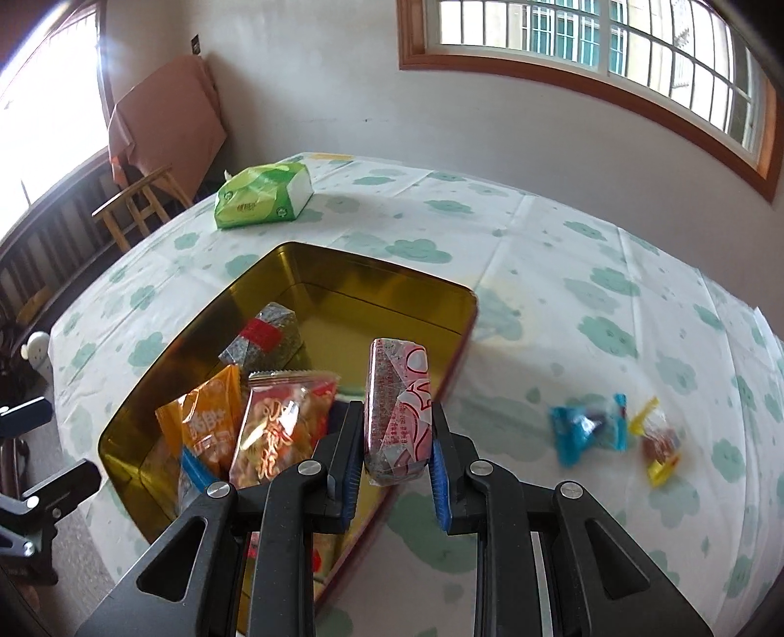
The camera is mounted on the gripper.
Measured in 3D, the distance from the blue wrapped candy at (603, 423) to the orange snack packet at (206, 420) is 24 centimeters.
